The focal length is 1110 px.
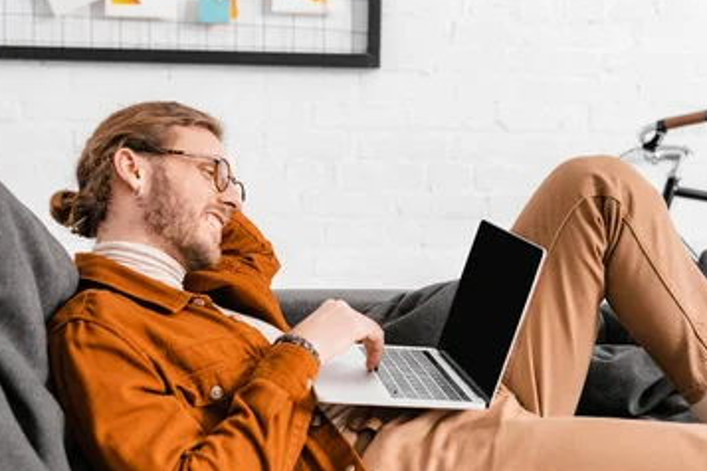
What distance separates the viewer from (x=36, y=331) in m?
1.36

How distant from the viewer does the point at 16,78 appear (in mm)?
3075

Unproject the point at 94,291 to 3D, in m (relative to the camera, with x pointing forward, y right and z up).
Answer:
(1.47, -0.34, -0.07)

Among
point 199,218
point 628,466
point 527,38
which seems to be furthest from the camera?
point 527,38

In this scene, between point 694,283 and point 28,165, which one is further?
point 28,165

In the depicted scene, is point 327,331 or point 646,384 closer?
point 327,331

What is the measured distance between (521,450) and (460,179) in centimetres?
173

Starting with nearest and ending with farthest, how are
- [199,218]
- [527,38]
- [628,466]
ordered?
[628,466], [199,218], [527,38]

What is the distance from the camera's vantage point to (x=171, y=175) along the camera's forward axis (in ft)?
5.46

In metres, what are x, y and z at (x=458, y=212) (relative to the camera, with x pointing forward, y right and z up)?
(3.10, 0.29, 0.06)

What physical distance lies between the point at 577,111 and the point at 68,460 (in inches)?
81.1

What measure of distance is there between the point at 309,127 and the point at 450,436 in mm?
1738

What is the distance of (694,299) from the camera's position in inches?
65.0

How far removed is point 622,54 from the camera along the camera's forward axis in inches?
121

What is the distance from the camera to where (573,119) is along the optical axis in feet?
10.1

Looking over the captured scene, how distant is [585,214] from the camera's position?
1704 mm

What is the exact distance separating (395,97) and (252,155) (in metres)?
0.43

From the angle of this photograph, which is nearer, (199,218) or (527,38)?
(199,218)

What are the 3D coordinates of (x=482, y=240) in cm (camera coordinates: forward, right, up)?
(177, 21, -1)

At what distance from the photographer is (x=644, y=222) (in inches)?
66.5

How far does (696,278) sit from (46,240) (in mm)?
948

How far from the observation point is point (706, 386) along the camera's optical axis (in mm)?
1621

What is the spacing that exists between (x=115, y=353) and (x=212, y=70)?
180 centimetres
